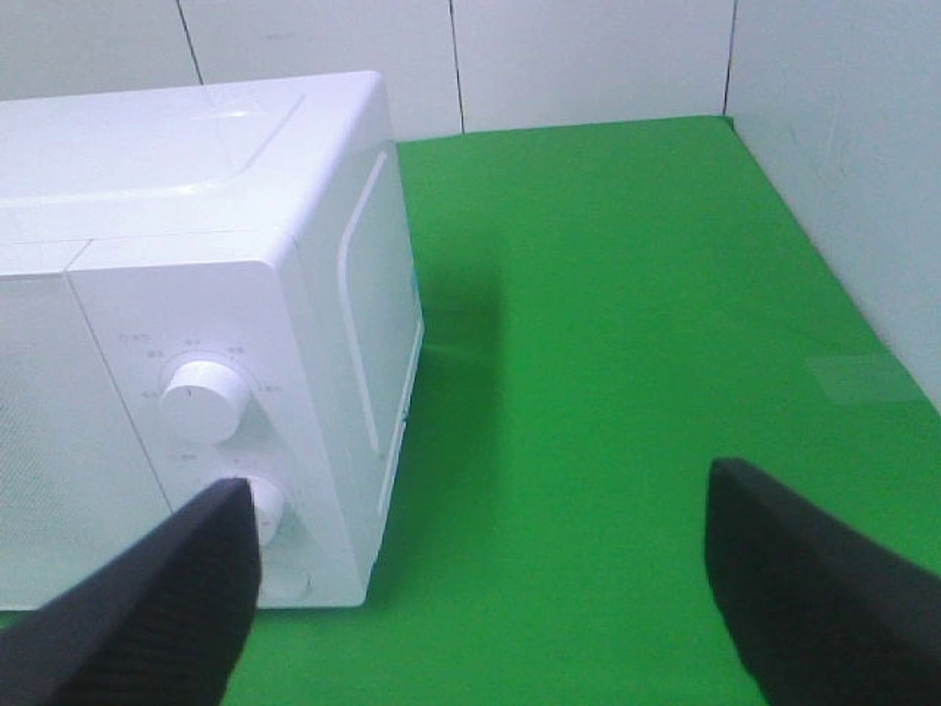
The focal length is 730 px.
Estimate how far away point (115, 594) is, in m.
0.08
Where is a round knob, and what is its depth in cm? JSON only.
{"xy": [203, 400], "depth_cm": 33.3}
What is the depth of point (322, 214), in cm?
35.9
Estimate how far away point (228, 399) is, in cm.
33.4
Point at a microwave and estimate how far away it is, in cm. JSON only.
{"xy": [210, 309], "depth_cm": 32.4}
